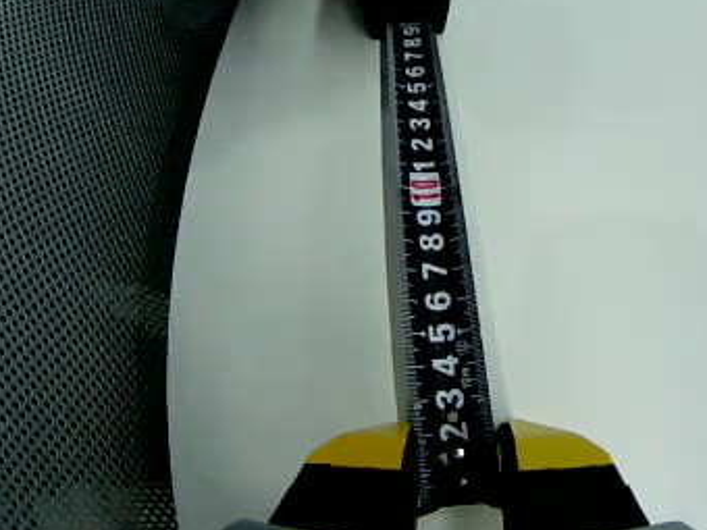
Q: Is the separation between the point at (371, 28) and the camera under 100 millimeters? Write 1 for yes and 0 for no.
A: 0
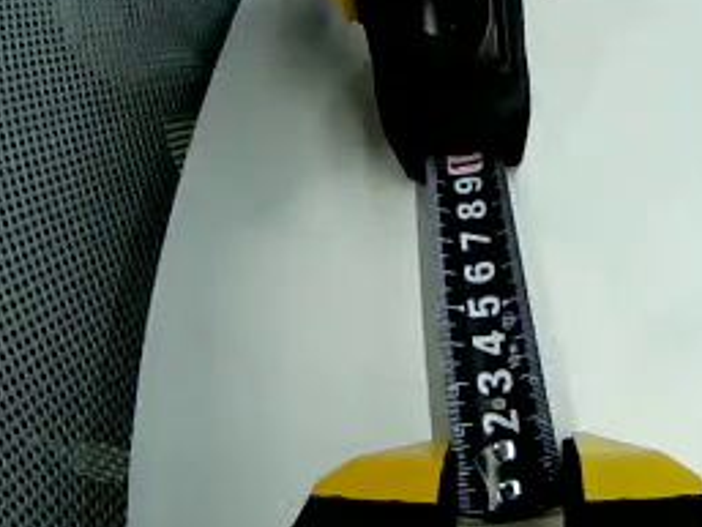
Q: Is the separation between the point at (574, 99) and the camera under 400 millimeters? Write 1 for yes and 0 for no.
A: 1
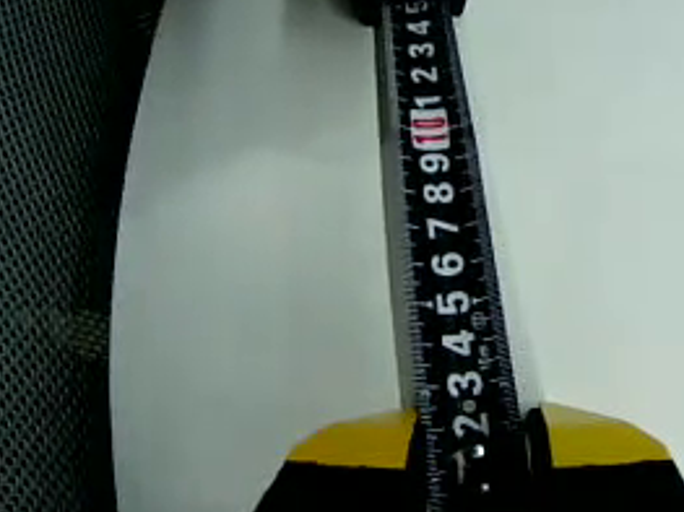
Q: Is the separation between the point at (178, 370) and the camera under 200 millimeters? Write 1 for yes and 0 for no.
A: 1
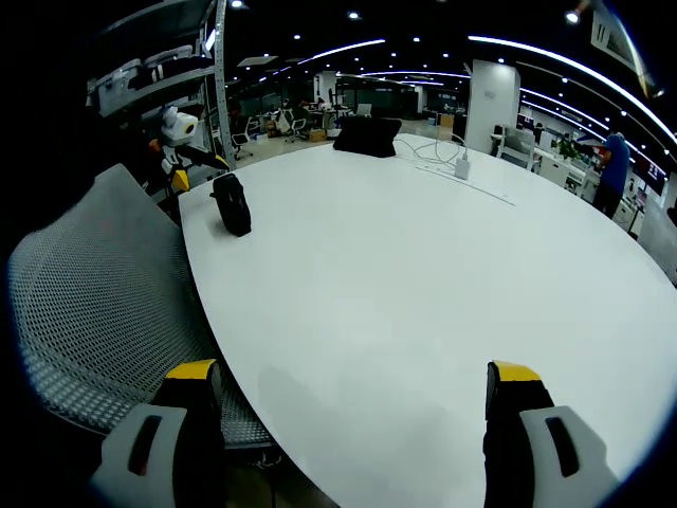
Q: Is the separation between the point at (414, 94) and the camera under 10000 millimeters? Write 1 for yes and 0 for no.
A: 1
